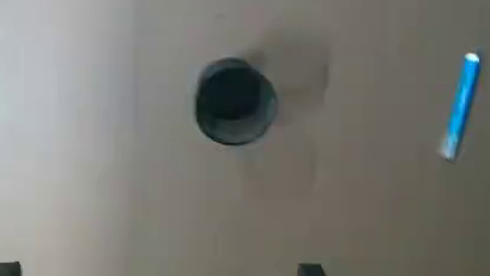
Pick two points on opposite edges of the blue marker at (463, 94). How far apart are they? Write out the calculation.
Actual span ≈ 14.0 cm
Edges: (447, 158), (475, 53)
Span in the image = √((475 - 447)² + (158 - 53)²) = 109 px
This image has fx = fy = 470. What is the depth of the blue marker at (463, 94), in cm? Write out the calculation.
Distance from the camera = focal length × actual span / span in the image = 470 × 14.0 / 109 = 60.4 cm
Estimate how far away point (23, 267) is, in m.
0.664
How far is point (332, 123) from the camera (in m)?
0.603
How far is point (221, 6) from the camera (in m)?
0.578
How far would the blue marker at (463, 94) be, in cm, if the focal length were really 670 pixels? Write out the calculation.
Distance from the camera = focal length × actual span / span in the image = 670 × 14.0 / 109 = 86.1 cm
